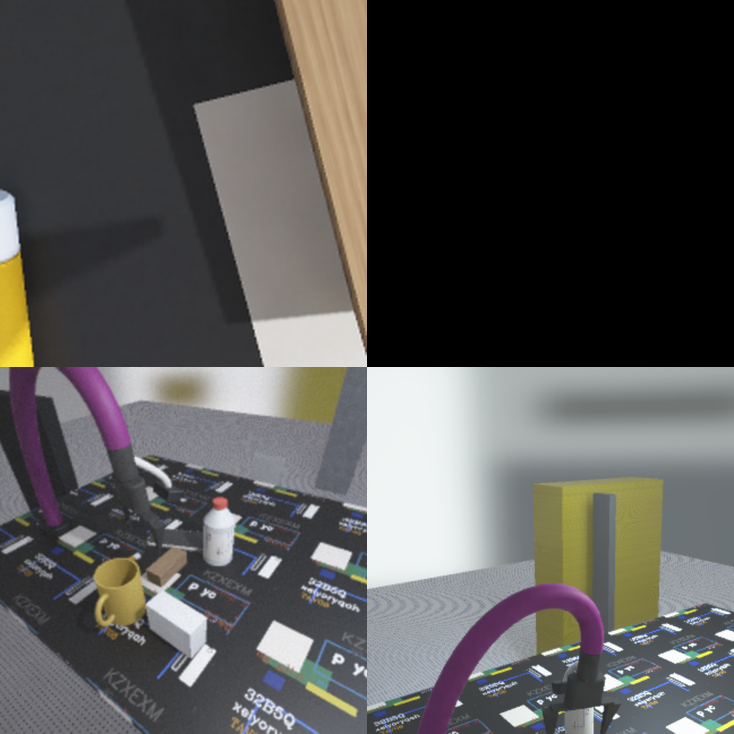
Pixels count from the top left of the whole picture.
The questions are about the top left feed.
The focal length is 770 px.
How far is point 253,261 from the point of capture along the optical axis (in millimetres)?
182

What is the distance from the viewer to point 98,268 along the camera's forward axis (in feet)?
0.608

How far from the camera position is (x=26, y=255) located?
18.6 centimetres

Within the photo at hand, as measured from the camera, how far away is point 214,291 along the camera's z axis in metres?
0.185

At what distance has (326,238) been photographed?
17.9 cm

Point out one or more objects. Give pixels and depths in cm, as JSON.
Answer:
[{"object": "marker", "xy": [2, 358], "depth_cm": 18.0}]

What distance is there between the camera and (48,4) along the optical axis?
16.7 cm

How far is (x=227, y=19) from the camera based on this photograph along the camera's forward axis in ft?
0.542
